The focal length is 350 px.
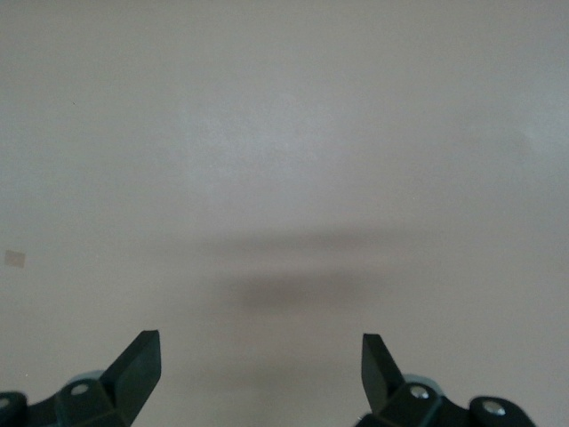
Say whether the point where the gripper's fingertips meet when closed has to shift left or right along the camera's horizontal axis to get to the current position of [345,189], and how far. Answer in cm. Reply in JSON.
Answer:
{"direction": "right", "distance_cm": 10.4}

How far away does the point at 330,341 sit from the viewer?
1.855 feet

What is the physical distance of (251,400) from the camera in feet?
1.87

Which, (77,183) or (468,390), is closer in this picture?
(77,183)

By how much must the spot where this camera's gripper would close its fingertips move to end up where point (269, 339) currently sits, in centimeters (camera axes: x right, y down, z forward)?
(-1.7, 14.4, 39.9)

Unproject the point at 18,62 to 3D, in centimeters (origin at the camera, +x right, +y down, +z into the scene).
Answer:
(-40.5, -23.0, 51.5)

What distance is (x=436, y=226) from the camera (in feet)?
1.82

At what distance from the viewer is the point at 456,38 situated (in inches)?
20.84

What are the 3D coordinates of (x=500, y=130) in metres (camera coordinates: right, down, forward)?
(0.340, -0.135, 0.544)

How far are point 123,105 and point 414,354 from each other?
616mm

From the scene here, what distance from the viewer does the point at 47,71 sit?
51.8 cm

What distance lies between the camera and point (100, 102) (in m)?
0.52

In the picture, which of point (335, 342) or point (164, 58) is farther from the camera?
point (335, 342)

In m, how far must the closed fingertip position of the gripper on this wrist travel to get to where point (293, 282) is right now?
0.40

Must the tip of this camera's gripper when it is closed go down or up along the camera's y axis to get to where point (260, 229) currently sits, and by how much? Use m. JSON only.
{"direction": "up", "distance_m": 0.037}

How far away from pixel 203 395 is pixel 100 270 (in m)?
0.26

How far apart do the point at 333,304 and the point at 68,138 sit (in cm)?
49.2

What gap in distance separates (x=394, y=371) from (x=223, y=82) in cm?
50.2

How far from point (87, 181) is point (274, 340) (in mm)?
390

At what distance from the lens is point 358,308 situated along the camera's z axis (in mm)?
562

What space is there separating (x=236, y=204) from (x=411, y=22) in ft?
1.28

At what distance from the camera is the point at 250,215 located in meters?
0.54

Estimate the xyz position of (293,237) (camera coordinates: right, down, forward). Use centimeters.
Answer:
(1.1, 3.7, 54.9)

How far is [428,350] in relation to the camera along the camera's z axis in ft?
1.88
